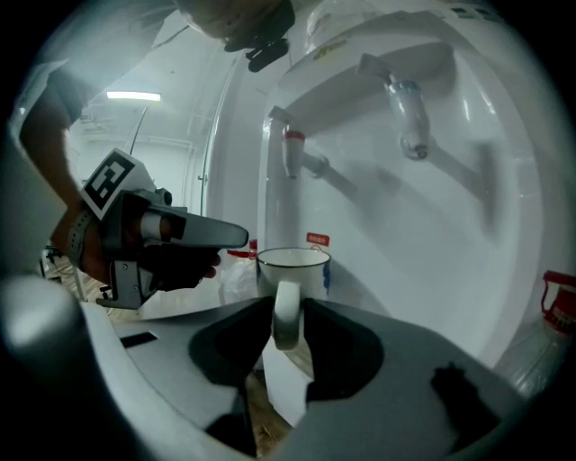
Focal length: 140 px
distance camera to pixel [165, 233] (mm) = 96
pixel [203, 228] to pixel [254, 188] straight line (mm) = 572
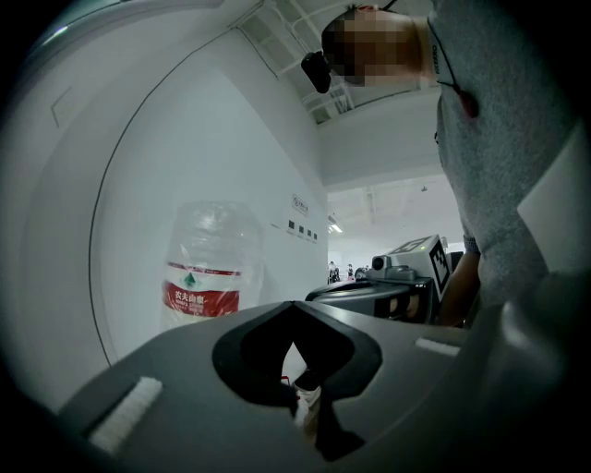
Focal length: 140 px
distance camera to pixel [276, 311] (mm) = 89
pixel [232, 145] to pixel [384, 242] straight line (mm) = 5809
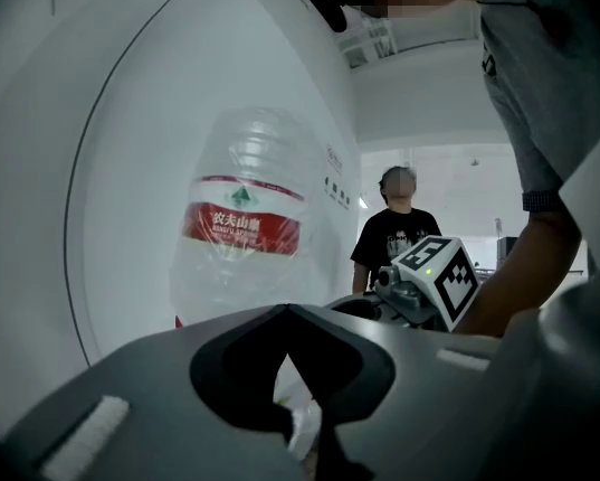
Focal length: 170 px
distance camera to pixel [282, 186] (mm) = 243
pixel [420, 144] to pixel [359, 192] straight line (mm) = 763
